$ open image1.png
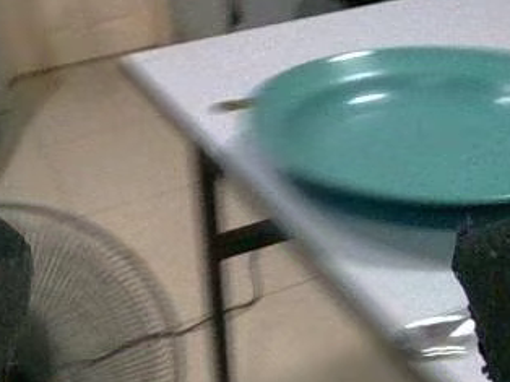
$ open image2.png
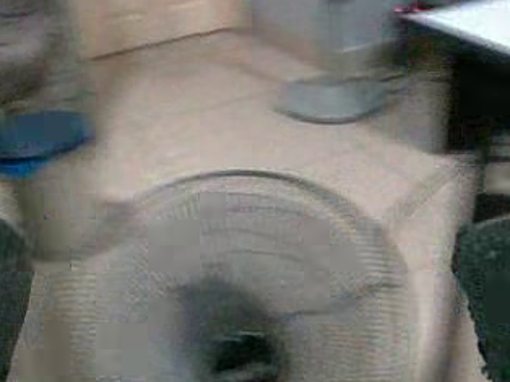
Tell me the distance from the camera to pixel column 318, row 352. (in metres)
0.837m

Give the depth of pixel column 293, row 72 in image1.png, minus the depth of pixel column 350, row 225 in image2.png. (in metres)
-0.327m

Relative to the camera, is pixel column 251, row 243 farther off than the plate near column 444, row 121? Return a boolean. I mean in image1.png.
true

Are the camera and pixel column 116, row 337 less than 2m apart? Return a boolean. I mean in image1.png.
true

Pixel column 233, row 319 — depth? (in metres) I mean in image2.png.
0.800m

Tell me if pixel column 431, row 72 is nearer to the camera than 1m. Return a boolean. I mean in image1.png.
true

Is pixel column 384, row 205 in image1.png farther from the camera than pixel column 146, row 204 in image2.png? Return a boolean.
false

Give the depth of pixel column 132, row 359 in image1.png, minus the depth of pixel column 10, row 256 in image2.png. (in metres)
0.795m

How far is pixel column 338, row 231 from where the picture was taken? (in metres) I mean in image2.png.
0.803m

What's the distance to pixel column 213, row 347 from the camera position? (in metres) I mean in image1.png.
0.815m

